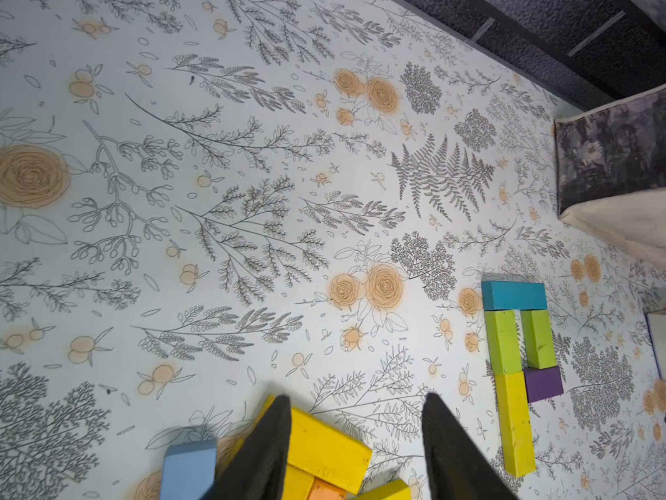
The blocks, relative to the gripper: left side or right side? I'd say right.
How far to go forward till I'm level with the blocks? About 6.2 inches along the axis.
